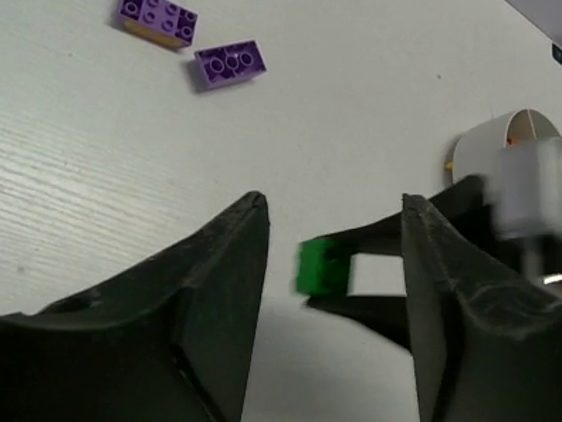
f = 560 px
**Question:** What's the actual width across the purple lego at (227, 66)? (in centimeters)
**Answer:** around 3.6 centimetres

